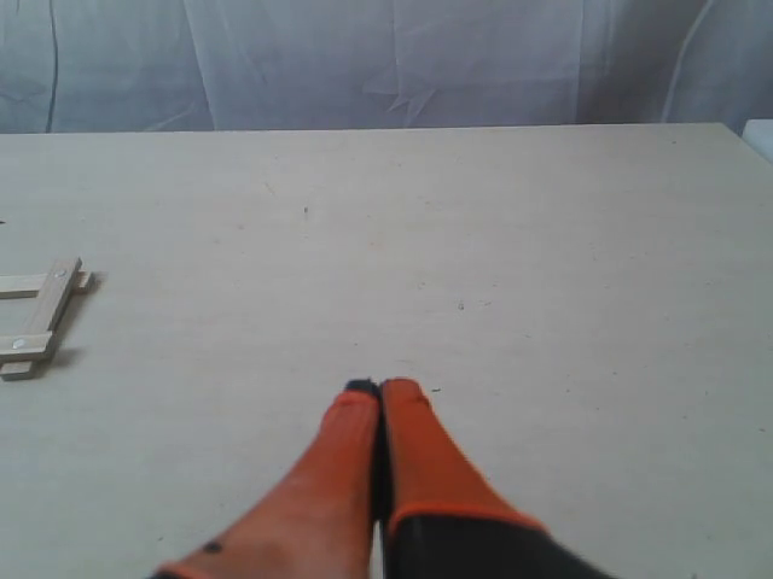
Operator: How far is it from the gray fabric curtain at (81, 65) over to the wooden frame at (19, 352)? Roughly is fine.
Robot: 531 mm
